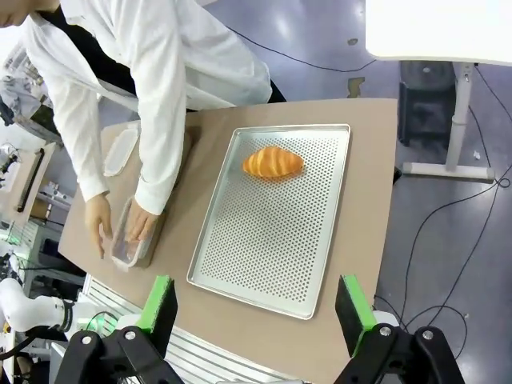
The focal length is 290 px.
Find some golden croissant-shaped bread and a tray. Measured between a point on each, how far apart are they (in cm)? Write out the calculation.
Golden croissant-shaped bread: at (273, 162), depth ≈ 60.8 cm
Tray: at (273, 240), depth ≈ 58.6 cm
Offset across the image ≈ 16.0 cm
Depth offset = 60.8 - 58.6 = 2.2 cm
Total distance = √(offset across the image² + depth offset²) = √(16.0² + 2.2²) = 16.2 cm
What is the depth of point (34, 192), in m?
1.485
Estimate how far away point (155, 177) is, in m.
0.607
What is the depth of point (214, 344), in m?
0.558
